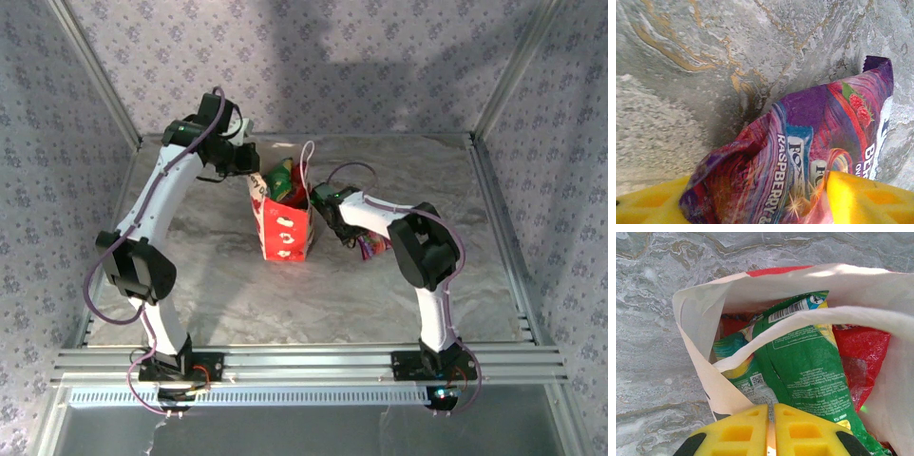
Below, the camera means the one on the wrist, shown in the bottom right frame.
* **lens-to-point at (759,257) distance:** 0.35 metres
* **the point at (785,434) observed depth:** 0.06 metres
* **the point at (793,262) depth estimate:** 0.38 metres
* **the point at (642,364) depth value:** 0.28 metres
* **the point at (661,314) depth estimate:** 0.29 metres
